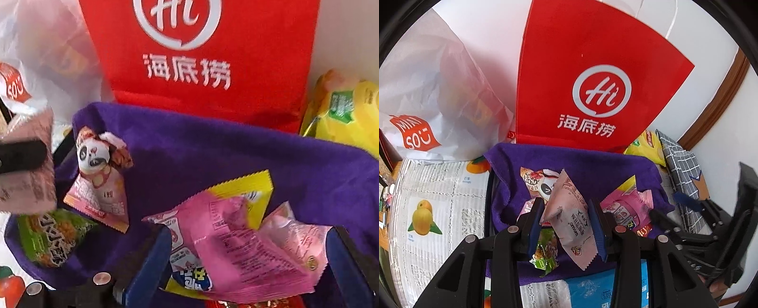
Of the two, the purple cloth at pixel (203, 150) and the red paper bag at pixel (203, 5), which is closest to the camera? red paper bag
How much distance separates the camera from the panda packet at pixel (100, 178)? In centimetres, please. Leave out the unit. 21.7
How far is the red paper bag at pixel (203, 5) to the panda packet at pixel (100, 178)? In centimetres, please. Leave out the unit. 16.5
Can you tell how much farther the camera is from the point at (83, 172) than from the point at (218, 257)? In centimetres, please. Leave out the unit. 7.3
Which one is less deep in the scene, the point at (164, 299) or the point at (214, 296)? point at (214, 296)
